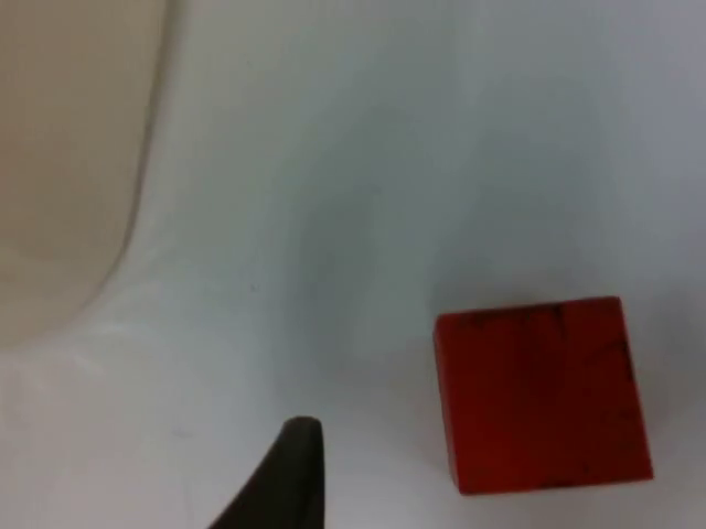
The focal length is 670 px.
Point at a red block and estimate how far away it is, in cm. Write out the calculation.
Location: (543, 413)
Edge pixels: (442, 407), (635, 387)
Apparent span = √((635 − 442)² + (407 − 387)²) = 194 px
Real span ≈ 4.9 cm
Depth = focal length × real span ÷ apparent span = 670 × 4.9 ÷ 194 = 16.9 cm
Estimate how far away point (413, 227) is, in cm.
24.1
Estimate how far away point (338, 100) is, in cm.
25.6
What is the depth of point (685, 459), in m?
0.214
